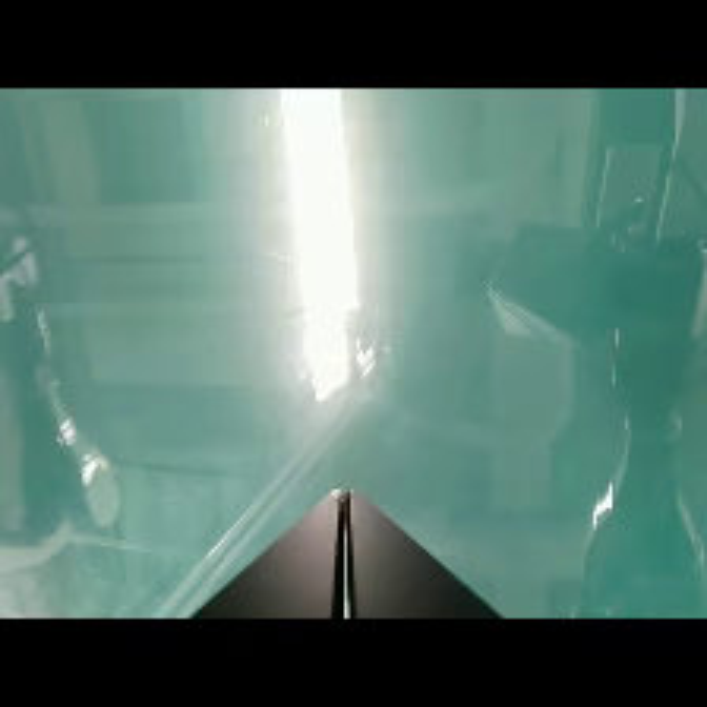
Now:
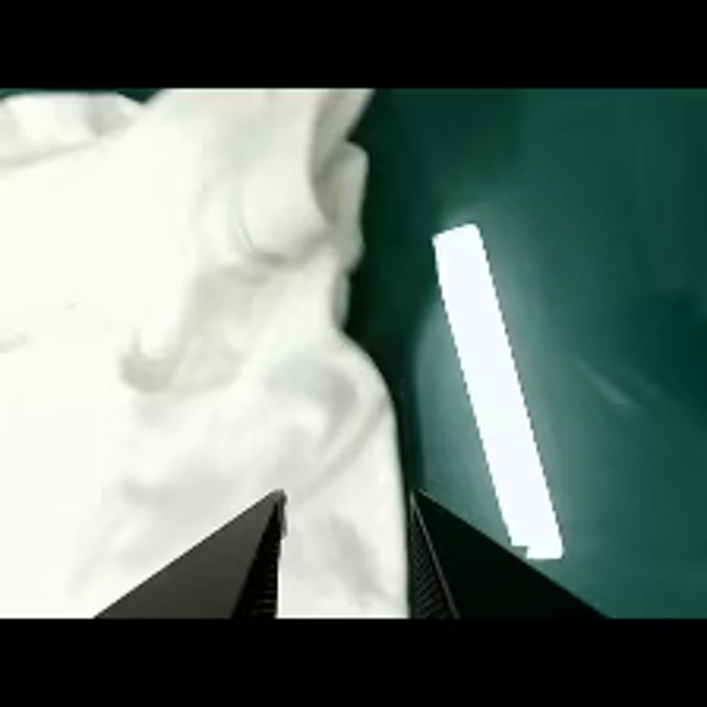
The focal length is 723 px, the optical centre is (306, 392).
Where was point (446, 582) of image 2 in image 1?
on the gripper
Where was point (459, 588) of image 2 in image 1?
on the gripper
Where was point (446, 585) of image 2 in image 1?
on the gripper
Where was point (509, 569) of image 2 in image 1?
on the gripper
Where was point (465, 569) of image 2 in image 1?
on the gripper
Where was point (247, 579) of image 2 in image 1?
on the gripper
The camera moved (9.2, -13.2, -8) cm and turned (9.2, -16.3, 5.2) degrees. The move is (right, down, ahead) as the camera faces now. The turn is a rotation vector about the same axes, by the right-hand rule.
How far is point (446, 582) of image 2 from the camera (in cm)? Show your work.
In image 1: it moves with the camera, so can't triangulate
Estimated depth ≈ 12.7 cm
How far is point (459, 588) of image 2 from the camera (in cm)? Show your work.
In image 1: it moves with the camera, so can't triangulate
Estimated depth ≈ 11.9 cm
